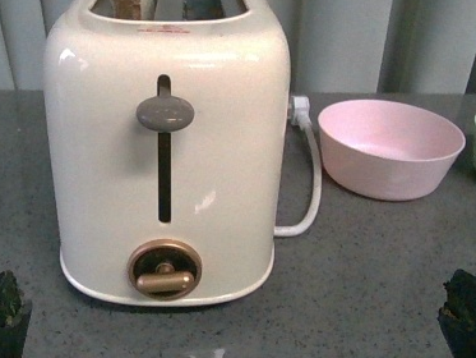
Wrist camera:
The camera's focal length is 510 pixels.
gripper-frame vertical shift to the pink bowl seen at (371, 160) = Down: 119mm.
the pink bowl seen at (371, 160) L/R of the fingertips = Right.
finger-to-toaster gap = 119mm.
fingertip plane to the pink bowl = 260mm.
